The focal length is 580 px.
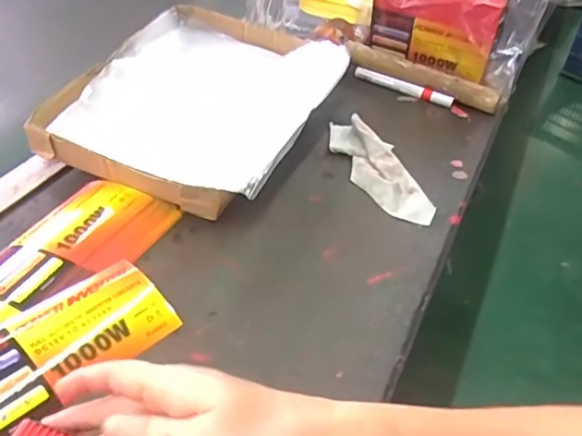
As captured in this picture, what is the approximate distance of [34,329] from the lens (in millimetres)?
433

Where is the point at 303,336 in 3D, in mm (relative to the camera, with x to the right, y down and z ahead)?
(10, 98, 477)

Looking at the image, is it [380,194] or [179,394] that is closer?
[179,394]

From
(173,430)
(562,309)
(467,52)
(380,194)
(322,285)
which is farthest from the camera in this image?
(562,309)

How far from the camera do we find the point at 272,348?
46.3cm

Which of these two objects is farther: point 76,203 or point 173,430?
point 76,203

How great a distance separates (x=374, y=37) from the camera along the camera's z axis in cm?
79.8

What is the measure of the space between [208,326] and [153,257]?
3.65 inches

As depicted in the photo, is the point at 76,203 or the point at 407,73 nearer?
the point at 76,203

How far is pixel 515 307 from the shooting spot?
143.1 centimetres

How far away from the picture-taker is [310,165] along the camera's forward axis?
63.7cm

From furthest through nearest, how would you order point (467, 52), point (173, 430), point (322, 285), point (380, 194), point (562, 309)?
point (562, 309) > point (467, 52) > point (380, 194) > point (322, 285) > point (173, 430)

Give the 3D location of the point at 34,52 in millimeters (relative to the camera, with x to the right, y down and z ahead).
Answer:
(-429, -278, 965)

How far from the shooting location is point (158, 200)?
55.9 centimetres

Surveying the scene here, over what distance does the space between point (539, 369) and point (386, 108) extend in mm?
897

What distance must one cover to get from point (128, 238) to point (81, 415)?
0.697 ft

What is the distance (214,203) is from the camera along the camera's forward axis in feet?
1.75

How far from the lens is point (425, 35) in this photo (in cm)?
75.7

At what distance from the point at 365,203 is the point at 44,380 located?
0.34 m

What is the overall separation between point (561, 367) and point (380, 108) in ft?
3.03

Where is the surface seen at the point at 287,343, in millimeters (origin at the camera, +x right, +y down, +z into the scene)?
(-3, 102, 470)

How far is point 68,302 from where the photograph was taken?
458 mm

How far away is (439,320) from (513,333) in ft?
0.62
